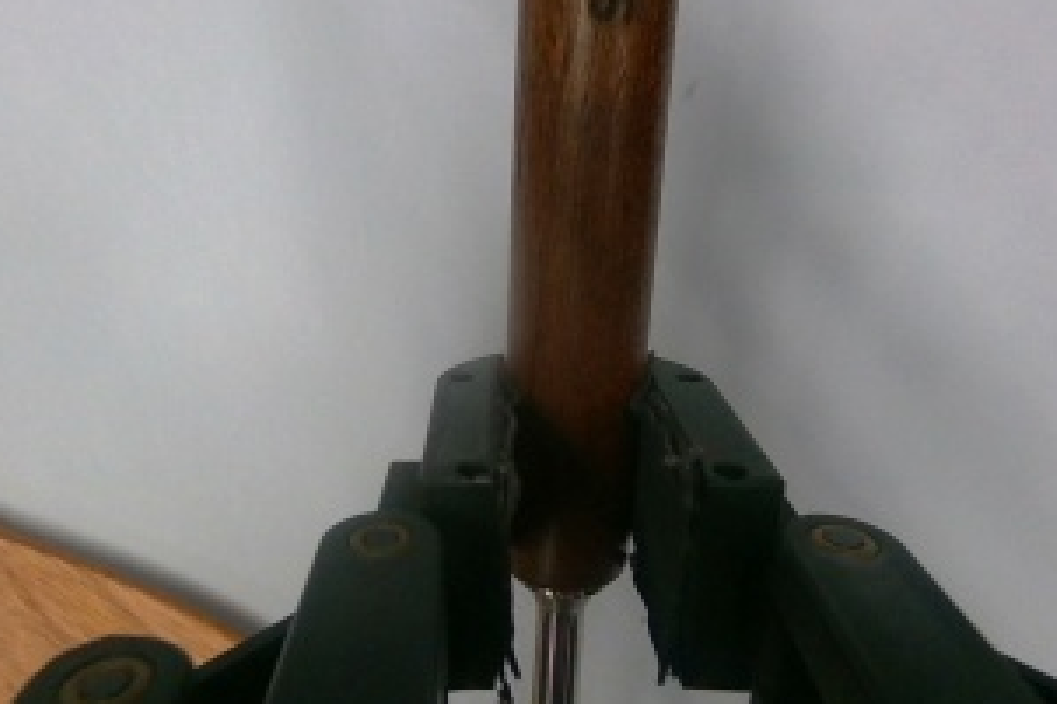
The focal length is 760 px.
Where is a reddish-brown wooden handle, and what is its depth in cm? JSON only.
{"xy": [593, 12], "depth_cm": 8.0}
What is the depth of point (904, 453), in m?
0.156
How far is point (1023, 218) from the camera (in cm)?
15.6
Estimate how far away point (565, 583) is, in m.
0.098
